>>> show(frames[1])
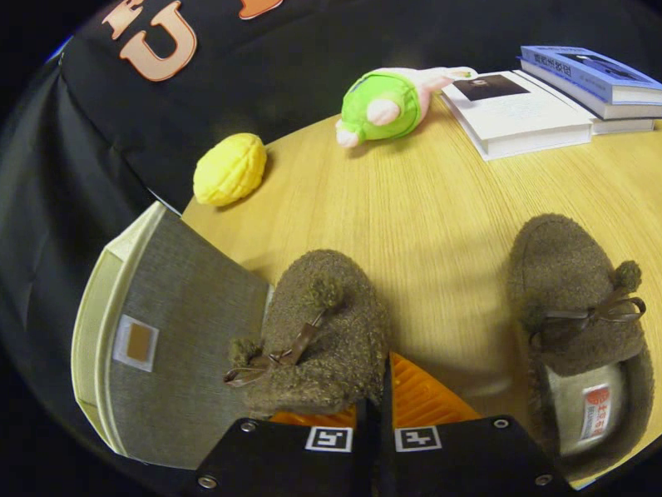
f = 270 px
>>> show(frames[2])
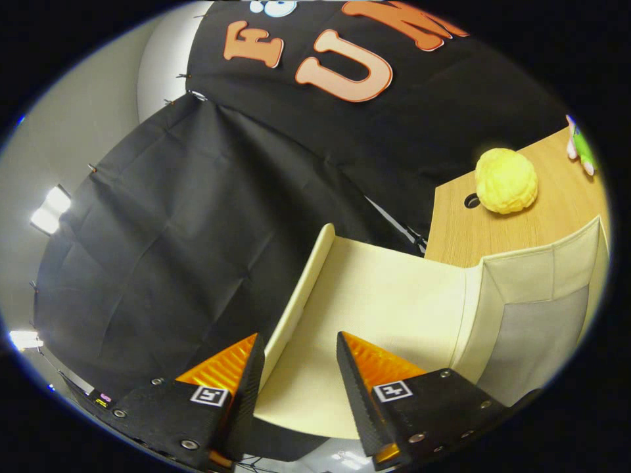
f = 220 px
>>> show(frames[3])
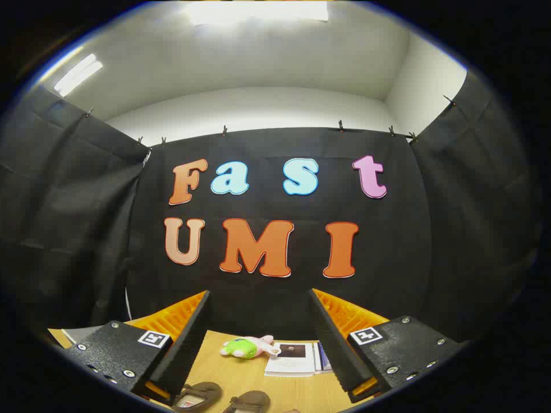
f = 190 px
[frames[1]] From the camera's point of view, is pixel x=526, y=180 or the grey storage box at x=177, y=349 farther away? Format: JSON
{"estimate": "pixel x=526, y=180"}
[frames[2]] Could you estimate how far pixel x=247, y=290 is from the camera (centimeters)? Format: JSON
{"estimate_cm": 72.8}
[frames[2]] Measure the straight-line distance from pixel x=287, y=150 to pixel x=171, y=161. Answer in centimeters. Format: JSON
{"estimate_cm": 52.6}
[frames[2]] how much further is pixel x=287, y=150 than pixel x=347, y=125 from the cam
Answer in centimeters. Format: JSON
{"estimate_cm": 11.8}
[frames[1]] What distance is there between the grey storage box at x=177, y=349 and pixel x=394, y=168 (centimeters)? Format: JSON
{"estimate_cm": 35.3}
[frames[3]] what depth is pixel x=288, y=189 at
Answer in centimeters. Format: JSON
{"estimate_cm": 102.8}
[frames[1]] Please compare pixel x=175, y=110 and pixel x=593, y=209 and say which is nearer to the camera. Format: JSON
{"estimate": "pixel x=593, y=209"}
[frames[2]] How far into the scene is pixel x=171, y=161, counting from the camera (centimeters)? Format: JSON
{"estimate_cm": 75.3}
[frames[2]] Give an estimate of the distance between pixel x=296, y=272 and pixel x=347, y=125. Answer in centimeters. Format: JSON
{"estimate_cm": 66.1}
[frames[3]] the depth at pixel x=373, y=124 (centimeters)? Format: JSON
{"estimate_cm": 160.5}
